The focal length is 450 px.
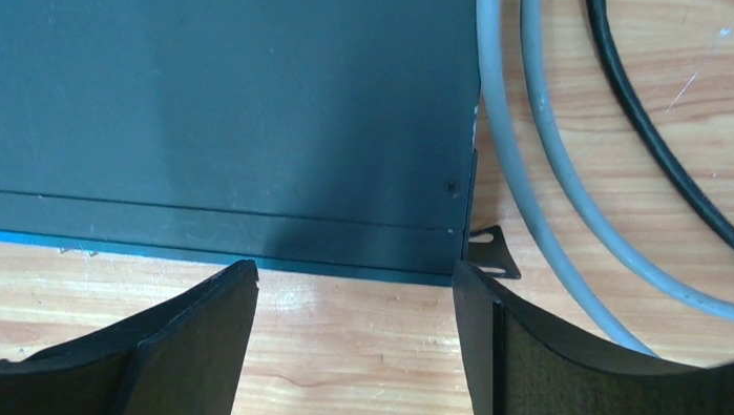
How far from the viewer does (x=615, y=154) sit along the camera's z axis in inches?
6.88

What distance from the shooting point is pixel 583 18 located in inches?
6.49

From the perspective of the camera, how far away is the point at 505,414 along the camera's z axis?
9.0 cm

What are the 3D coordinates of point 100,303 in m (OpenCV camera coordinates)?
(-0.132, 0.047, 0.223)

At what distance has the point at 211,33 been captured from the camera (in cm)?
14.1

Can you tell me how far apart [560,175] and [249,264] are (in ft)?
0.40

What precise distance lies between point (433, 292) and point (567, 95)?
3.84 inches

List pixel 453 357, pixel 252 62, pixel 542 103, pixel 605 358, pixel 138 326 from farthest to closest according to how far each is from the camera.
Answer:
pixel 453 357 > pixel 542 103 > pixel 252 62 > pixel 138 326 > pixel 605 358

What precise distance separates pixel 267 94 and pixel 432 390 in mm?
153

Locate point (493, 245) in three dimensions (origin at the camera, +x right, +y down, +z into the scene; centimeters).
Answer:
(5.1, 1.5, 18.3)

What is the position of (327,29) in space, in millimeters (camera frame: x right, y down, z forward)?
(-12, -53, 136)

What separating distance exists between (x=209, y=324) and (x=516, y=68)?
0.14 metres

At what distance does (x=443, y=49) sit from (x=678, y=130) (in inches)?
4.11

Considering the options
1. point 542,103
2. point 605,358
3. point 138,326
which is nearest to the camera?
point 605,358

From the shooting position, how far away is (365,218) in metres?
0.15

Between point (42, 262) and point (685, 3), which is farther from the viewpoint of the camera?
point (42, 262)

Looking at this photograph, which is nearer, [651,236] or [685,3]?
[685,3]

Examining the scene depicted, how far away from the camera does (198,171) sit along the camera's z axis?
153 mm

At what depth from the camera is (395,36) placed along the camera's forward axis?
134 mm

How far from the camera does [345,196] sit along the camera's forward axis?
14.8 cm

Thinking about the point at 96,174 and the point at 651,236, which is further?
the point at 651,236

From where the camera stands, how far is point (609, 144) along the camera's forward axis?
6.86 inches

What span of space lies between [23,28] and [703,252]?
262 mm
